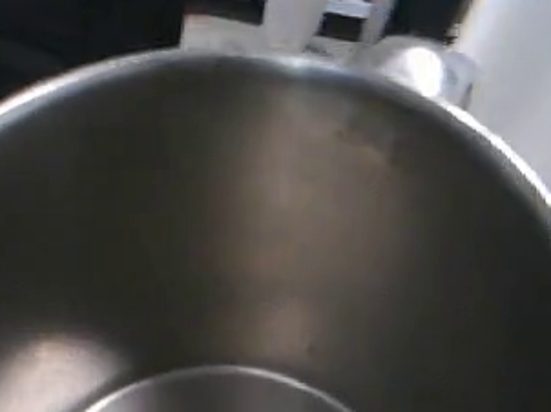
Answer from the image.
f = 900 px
viewer distance to the spot at pixel 347,82	0.119 m
viewer distance to the spot at pixel 137,133	0.124 m
viewer distance to the spot at pixel 528,383	0.106 m
